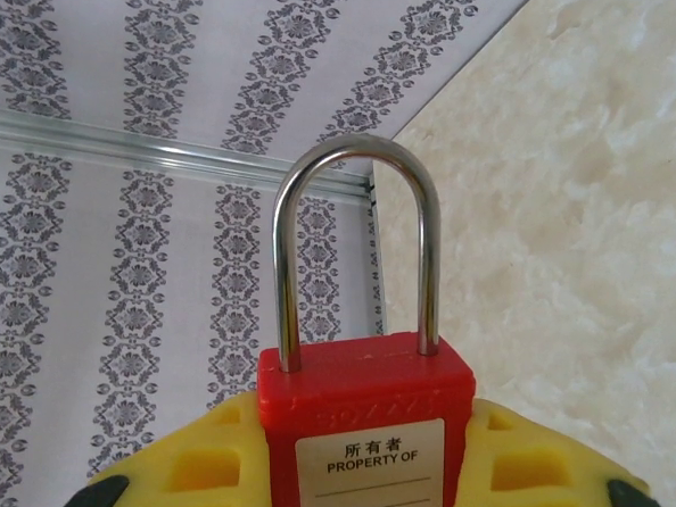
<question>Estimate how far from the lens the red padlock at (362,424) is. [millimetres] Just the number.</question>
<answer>78</answer>
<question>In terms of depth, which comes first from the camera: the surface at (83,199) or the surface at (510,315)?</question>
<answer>surface at (510,315)</answer>
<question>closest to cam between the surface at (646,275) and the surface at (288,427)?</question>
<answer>surface at (288,427)</answer>
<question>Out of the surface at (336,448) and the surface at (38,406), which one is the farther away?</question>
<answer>surface at (38,406)</answer>
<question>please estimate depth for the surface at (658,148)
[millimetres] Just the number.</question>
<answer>326</answer>
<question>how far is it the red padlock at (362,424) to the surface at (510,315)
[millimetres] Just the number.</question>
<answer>398</answer>
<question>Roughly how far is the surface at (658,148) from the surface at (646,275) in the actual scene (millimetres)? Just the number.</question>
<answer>93</answer>
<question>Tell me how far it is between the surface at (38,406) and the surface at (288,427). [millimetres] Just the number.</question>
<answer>575</answer>
